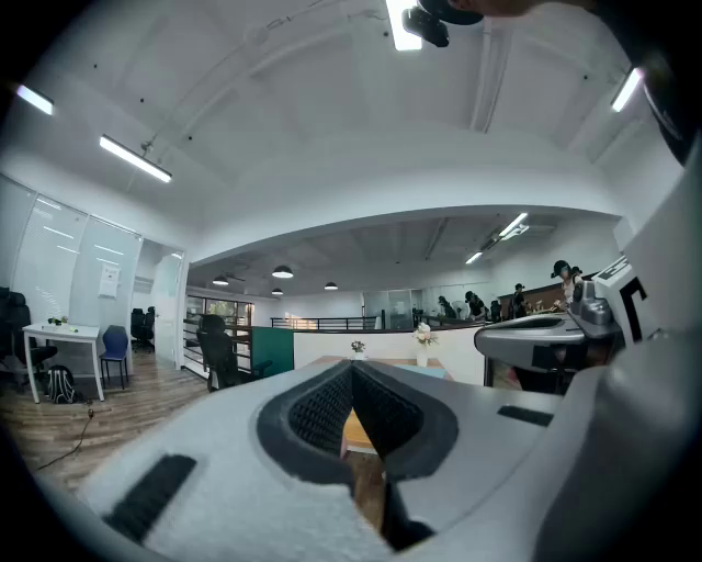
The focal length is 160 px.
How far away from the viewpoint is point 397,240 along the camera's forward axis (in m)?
5.024

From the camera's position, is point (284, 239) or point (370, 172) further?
point (284, 239)

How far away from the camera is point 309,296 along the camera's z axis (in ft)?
23.453

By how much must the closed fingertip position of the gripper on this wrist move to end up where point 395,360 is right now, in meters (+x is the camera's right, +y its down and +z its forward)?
(0.362, 0.615, 1.132)

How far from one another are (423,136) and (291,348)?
3.045 m

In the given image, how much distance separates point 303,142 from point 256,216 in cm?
141.6

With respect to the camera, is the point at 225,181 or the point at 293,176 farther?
the point at 225,181

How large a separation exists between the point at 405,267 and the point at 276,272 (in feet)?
15.861

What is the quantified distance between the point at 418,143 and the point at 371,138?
0.644 metres

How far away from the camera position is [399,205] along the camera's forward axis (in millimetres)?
1597

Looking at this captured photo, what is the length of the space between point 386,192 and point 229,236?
8.149ft

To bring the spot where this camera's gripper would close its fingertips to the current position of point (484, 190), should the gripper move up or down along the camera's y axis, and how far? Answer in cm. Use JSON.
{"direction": "up", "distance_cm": 99.9}

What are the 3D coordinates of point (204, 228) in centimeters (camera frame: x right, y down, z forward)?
(-301.3, -103.5, 270.1)

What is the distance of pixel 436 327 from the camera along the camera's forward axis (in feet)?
4.196

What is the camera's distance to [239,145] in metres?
1.921

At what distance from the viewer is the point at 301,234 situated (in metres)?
1.981

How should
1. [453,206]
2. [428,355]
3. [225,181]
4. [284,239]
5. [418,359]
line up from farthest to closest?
[225,181] → [284,239] → [453,206] → [428,355] → [418,359]

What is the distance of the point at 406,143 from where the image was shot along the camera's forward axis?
1.728 metres

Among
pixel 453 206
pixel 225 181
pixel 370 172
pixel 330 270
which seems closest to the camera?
pixel 453 206

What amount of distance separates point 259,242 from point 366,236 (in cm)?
326.4

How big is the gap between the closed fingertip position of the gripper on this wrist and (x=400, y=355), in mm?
1383

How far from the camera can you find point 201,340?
3.588ft

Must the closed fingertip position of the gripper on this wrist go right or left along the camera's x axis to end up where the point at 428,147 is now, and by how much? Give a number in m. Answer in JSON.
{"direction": "right", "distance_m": 0.976}

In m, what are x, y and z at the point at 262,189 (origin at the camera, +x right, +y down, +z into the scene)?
(-1.413, -1.450, 2.311)

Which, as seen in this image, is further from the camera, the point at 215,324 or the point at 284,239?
the point at 284,239

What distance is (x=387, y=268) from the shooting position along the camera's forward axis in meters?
6.623

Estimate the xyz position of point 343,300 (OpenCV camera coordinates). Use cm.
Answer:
(-25.5, 89.6, 681.5)
